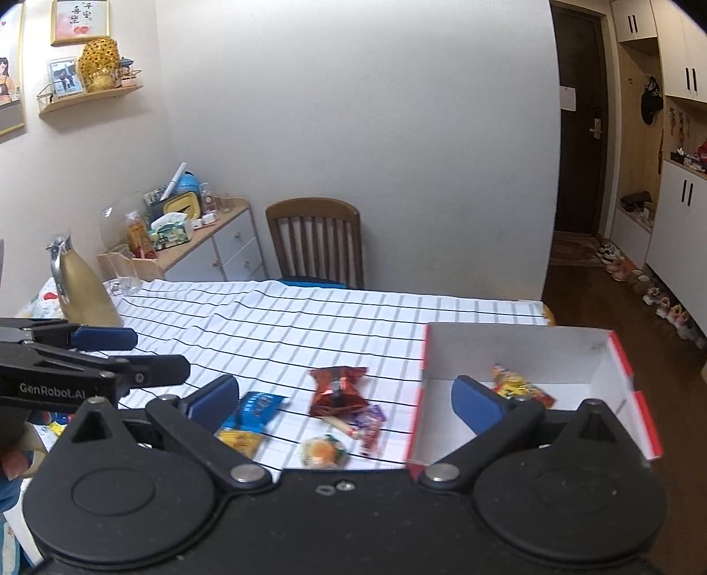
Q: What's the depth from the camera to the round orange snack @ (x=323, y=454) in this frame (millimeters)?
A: approximately 357 millimetres
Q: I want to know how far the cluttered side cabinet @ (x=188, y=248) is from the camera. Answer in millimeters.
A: approximately 1013 millimetres
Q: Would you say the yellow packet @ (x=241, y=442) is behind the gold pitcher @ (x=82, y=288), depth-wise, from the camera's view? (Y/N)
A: N
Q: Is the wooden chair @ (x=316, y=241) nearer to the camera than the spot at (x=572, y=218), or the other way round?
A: the wooden chair @ (x=316, y=241)
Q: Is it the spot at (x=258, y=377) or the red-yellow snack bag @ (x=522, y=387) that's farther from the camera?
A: the spot at (x=258, y=377)
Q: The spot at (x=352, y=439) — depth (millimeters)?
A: approximately 404 millimetres
